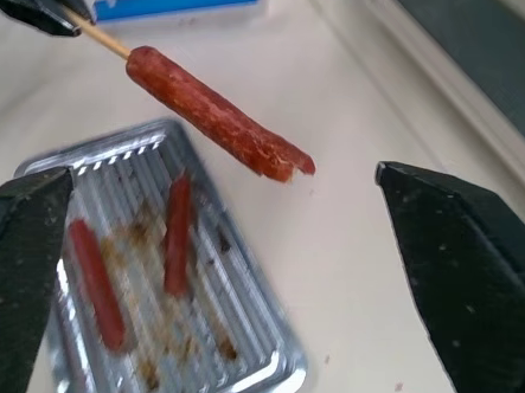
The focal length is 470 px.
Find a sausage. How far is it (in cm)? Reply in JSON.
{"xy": [255, 146], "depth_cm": 18.8}
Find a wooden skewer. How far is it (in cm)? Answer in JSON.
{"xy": [108, 40], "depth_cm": 24.3}
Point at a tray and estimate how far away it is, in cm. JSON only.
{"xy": [216, 354], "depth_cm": 27.3}
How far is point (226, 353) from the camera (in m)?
0.274
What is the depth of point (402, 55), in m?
0.415
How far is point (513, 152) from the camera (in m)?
0.310
